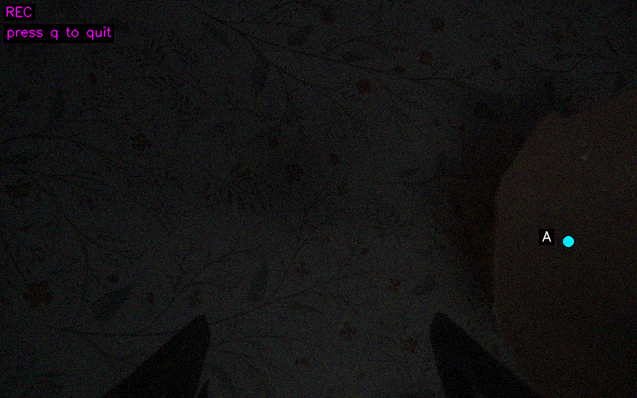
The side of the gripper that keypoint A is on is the right.
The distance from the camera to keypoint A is twenty-two centimetres.
